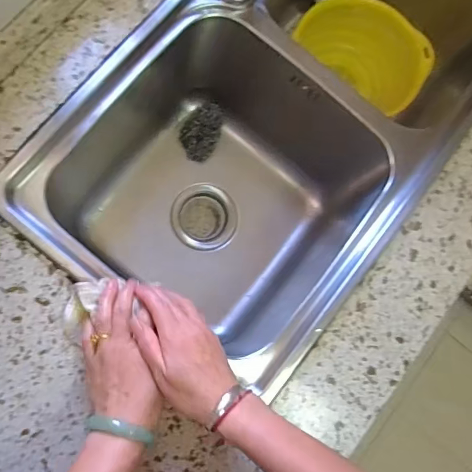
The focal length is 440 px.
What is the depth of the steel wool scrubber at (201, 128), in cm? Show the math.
Endpoints: (212, 102), (188, 160)
True span ≈ 10.4 cm
Span in the image = sqrt((212 - 188)^2 + (160 - 102)^2) = 63 px
Depth = focal length * true span / span in the image = 440 * 10.4 / 63 = 72.6 cm
